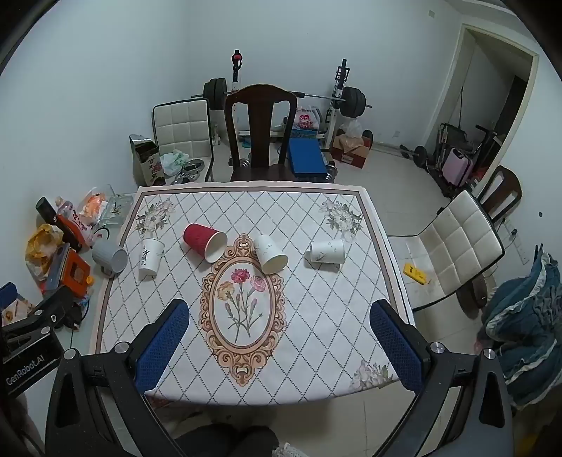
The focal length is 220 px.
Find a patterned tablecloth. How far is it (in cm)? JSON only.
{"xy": [316, 316], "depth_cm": 51.9}
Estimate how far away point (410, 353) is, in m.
0.068
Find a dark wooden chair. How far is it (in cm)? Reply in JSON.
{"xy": [260, 130], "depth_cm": 120.9}
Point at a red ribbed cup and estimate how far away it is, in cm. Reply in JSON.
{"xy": [204, 242], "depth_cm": 53.0}
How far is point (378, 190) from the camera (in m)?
2.017
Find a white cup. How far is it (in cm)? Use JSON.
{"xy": [269, 254], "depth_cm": 54.0}
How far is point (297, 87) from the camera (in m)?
1.904
